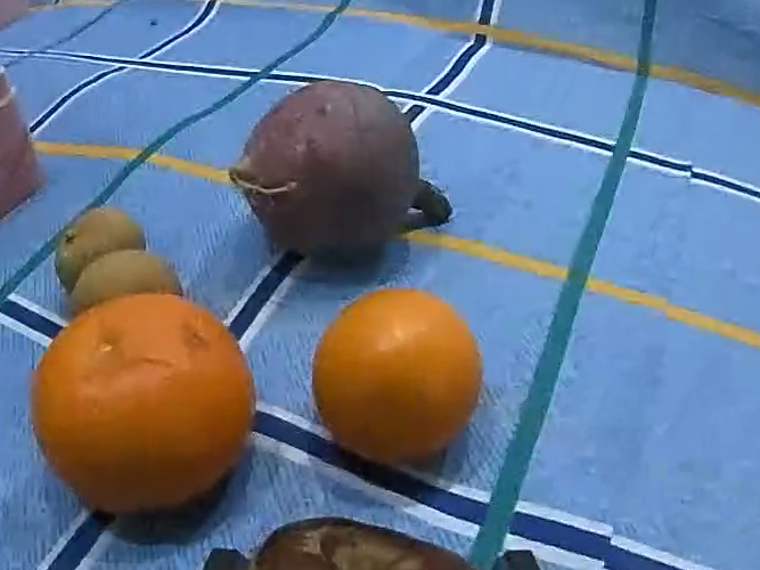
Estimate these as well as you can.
Two claims: the purple fruit at column 329, row 171 is to the left of the small orange at column 139, row 398, or the purple fruit at column 329, row 171 is to the right of the small orange at column 139, row 398, from the camera's view. Which direction appears in the true claim: right or left?

right

Which direction, right or left in the image, do you nudge the purple fruit at column 329, row 171 to move it farther from the small orange at column 139, row 398?

right

In a y-up frame laid over the photo, is the y component of the offset vector from the purple fruit at column 329, row 171 toward the small orange at column 139, row 398 positive or negative?

negative

